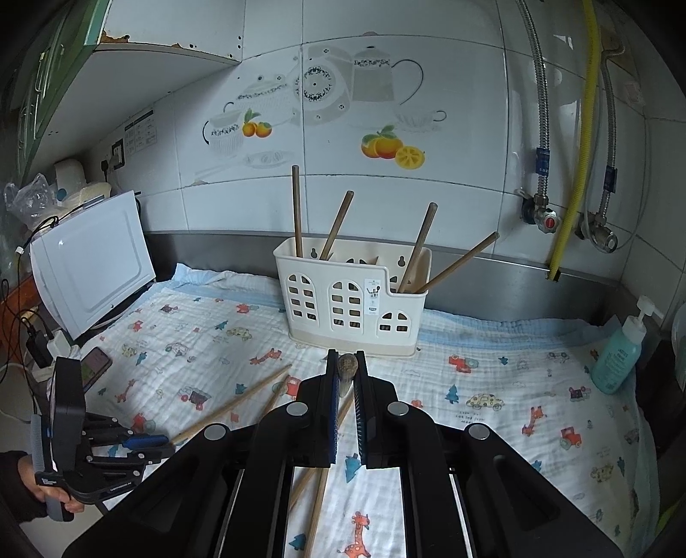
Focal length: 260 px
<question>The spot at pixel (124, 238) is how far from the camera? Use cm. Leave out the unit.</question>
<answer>45.6</answer>
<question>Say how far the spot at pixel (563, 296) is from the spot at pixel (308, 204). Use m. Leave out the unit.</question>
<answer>0.498</answer>
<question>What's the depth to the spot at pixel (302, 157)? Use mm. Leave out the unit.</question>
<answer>406</answer>
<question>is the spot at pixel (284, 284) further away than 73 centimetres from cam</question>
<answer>Nope</answer>
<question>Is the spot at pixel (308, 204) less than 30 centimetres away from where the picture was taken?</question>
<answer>Nope</answer>
